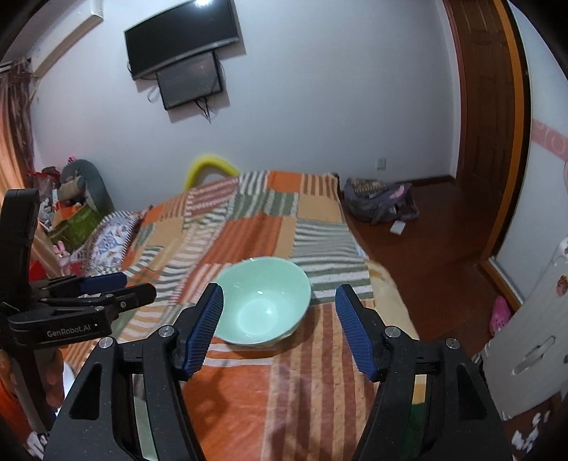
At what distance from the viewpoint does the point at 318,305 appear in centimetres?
29.3

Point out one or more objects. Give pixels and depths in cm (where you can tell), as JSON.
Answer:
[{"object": "dark screen", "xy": [181, 37]}, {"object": "bowl", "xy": [261, 301], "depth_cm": 31.7}]

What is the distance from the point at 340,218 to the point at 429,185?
1.694 m

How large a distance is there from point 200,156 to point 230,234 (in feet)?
3.503

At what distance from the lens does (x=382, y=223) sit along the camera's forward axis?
135.6 cm

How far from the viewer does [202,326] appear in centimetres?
8.5

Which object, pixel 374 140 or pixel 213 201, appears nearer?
pixel 213 201

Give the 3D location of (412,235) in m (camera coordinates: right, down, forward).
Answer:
(0.860, 0.002, 1.218)

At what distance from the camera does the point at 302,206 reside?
23.10 inches

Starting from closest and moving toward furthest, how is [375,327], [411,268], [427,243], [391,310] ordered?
[375,327] → [391,310] → [411,268] → [427,243]

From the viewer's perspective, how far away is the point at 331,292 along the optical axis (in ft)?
1.002

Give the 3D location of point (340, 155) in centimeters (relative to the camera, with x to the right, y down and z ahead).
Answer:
(44.7, -57.4, 145.6)

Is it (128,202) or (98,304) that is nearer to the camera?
(98,304)

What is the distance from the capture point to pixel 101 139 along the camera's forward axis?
3.651 ft

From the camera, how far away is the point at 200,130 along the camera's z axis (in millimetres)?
1244

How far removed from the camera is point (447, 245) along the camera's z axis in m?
1.079

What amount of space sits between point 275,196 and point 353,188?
902 mm

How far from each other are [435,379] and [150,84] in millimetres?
1659
